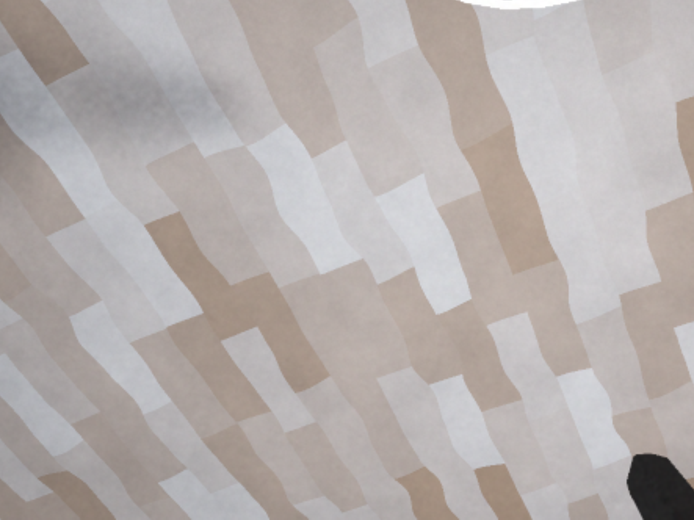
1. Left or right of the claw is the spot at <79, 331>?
left
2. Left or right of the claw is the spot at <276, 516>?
left
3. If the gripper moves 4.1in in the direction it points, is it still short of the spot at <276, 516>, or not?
Yes.
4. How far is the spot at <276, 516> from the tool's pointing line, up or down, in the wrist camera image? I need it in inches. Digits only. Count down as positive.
11.8
